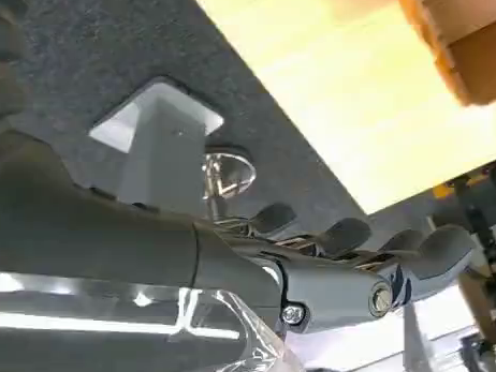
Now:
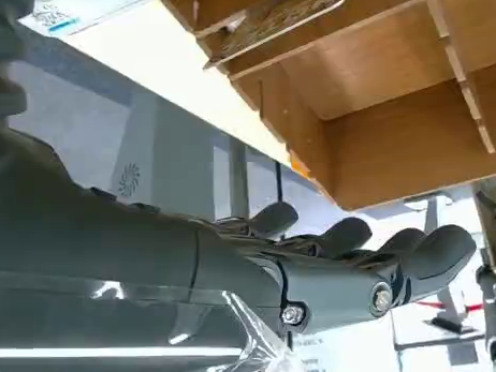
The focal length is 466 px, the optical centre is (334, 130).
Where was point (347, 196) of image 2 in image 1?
[483, 93]
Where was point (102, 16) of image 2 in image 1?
out of view
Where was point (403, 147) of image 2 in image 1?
out of view
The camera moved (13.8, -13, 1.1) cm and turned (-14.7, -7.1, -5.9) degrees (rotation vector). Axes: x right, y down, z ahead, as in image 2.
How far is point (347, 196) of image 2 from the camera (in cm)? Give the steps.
Same point in image 1: (483, 93)
Lens distortion: small
With the camera's turn undone = (483, 93) rotated by (14.7, 7.1, 5.9) degrees = (570, -17)
Disparity in x = 570 − 347 = 223 px
Pixels from centre = 570 − 334 = 236 px
Depth = (focal length × move right − pixels from centre × move ahead) / disparity = (466 × 13.8 − 236 × 1.1) / 223 = (6430.8 − 259.6) / 223 = 6171.2 / 223 = 27.7 cm
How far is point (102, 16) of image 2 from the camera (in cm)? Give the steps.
Same point in image 1: out of view, so can't triangulate
Estimated depth ≈ 25.5 cm
